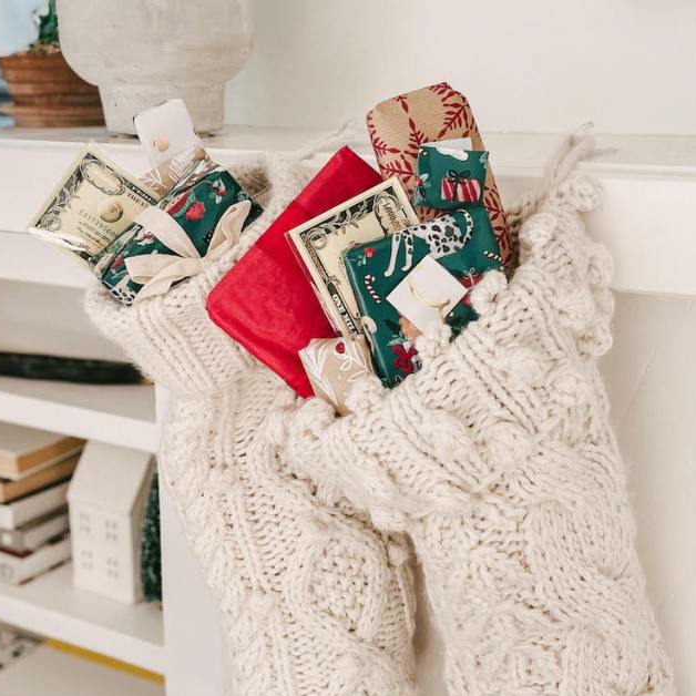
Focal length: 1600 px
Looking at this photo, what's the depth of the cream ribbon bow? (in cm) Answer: Approximately 91 cm.
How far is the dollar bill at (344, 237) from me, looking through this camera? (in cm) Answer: Approximately 86 cm.
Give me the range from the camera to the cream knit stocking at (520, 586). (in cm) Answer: Approximately 89 cm.
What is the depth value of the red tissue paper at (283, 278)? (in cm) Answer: Approximately 88 cm.
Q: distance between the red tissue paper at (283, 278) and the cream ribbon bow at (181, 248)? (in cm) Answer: Approximately 7 cm.
